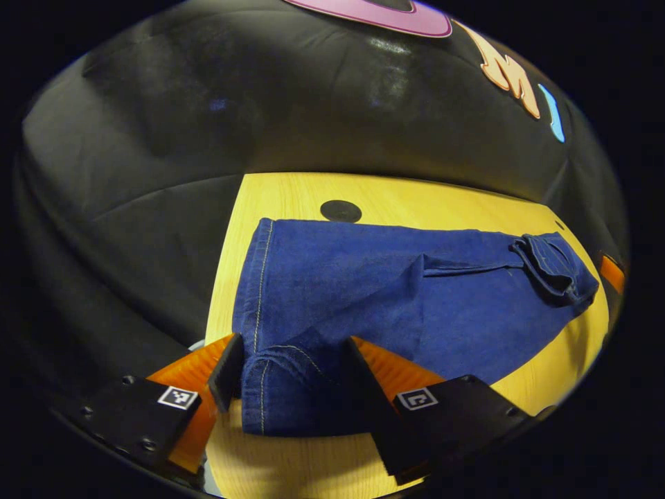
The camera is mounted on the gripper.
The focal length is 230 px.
Which is further into the scene, the surface at (203,101) or the surface at (244,332)?
The surface at (203,101)
Which is further into the scene, the surface at (413,130) or the surface at (362,291)?
The surface at (413,130)
Which is further into the scene, the surface at (226,135) or the surface at (413,144)?
The surface at (413,144)
Estimate the distance between the camera and the surface at (165,131).
20.6cm
